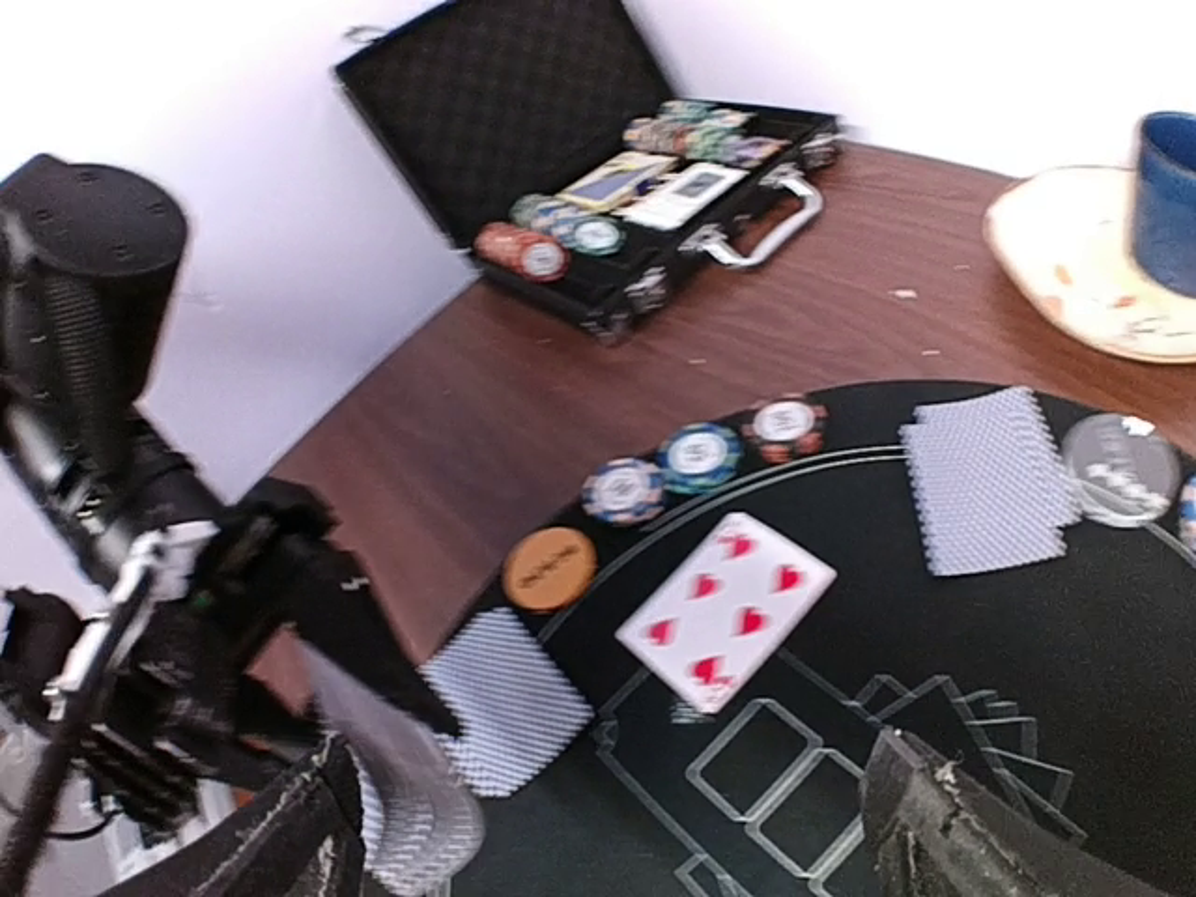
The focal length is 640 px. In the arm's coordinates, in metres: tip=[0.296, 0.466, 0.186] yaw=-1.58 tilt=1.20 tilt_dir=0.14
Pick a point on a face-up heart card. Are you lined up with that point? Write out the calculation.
Face-up heart card: at (727, 606)
Spot straight below the gripper: (773, 857)
Gap right in the image ≈ -0.006 m
Gap up in the image ≈ 0.116 m
Image right, in the arm's axes = (cos(yaw), sin(yaw)) = (cos(-1.58), sin(-1.58)) = (-0.009, -1.000)
Image up, in the arm's axes = (-sin(yaw), cos(yaw)) = (1.000, -0.009)
Move = gap right × image right + gap up × image up = -0.006 × (-0.009, -1.000) + 0.116 × (1.000, -0.009) = (0.116, 0.005) m
New position = tip + move = (0.296, 0.466) + (0.116, 0.005) = (0.412, 0.471) m
Length of the move = √(0.116² + 0.005²) = 0.116 m
Lined up (within 0.02 m)? 0.116 ≥ 0.02, so no
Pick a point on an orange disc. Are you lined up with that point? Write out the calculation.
Orange disc: at (552, 567)
Spot straight below the gripper: (773, 857)
Gap right in the image ≈ -0.094 m
Gap up in the image ≈ 0.155 m
Image right, in the arm's axes = (cos(yaw), sin(yaw)) = (cos(-1.58), sin(-1.58)) = (-0.009, -1.000)
Image up, in the arm's axes = (-sin(yaw), cos(yaw)) = (1.000, -0.009)
Move = gap right × image right + gap up × image up = -0.094 × (-0.009, -1.000) + 0.155 × (1.000, -0.009) = (0.156, 0.093) m
New position = tip + move = (0.296, 0.466) + (0.156, 0.093) = (0.452, 0.559) m
Length of the move = √(0.156² + 0.093²) = 0.182 m
Lined up (within 0.02 m)? 0.182 ≥ 0.02, so no
